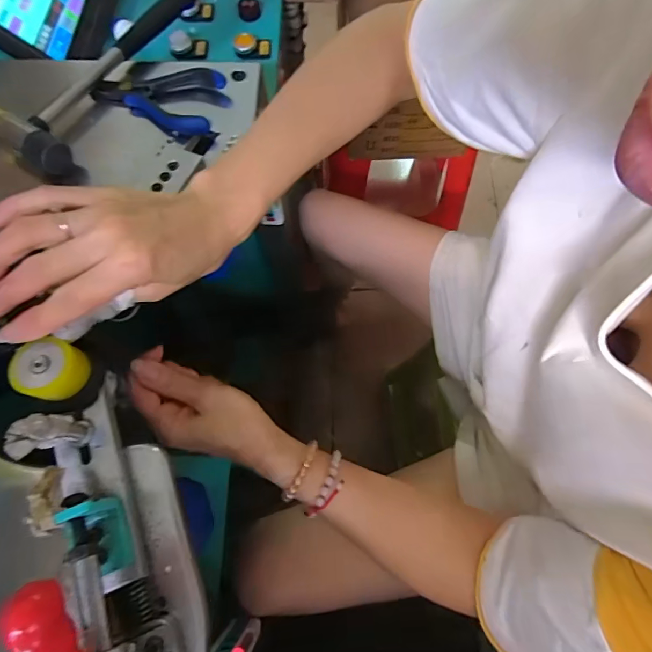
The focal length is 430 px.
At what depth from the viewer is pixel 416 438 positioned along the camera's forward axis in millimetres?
959

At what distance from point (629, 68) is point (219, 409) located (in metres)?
0.34

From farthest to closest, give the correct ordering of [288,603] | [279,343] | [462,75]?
[279,343]
[288,603]
[462,75]

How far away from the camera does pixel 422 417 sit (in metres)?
0.97

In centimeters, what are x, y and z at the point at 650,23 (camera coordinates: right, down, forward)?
(15.4, -14.3, 18.9)

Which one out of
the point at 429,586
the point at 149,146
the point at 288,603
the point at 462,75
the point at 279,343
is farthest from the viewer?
the point at 279,343

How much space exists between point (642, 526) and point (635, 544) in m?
0.01

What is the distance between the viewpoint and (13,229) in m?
0.25

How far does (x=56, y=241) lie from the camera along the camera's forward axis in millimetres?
255

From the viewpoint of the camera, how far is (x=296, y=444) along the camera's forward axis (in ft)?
1.23

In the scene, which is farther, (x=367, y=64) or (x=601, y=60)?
(x=367, y=64)

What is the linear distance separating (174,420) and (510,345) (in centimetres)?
29.1

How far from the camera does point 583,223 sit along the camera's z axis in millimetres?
284

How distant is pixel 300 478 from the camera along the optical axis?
35.0 cm

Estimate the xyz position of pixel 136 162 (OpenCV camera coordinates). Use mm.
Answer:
(-160, -140, 366)

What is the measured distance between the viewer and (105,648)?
0.730 feet

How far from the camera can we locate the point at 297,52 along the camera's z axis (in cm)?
66.5

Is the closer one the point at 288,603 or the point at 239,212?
the point at 239,212

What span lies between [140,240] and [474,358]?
16.16 inches

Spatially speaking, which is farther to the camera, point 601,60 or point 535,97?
point 535,97

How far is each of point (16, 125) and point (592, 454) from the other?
48.1 centimetres

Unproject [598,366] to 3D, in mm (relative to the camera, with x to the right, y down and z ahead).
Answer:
(165, 24, 253)

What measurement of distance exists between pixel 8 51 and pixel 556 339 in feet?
1.90
